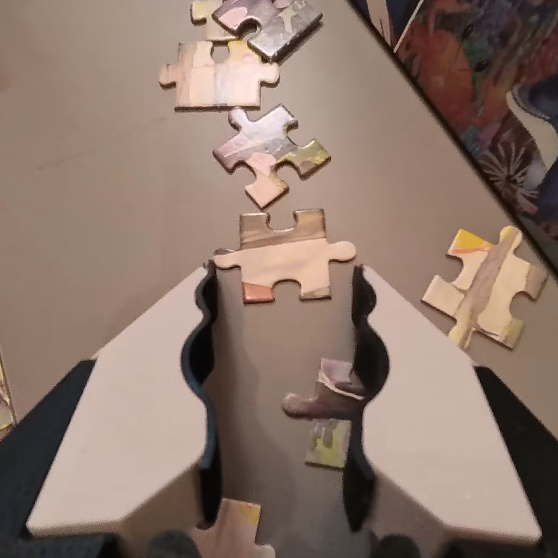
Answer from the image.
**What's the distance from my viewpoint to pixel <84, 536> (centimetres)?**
5.9 cm

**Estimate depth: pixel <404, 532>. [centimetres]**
6.6 cm

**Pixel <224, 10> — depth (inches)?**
7.5 in

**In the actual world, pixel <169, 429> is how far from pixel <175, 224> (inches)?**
4.0 in

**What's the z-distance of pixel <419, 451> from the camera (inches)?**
2.8 in

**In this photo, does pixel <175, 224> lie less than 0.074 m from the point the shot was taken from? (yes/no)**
no

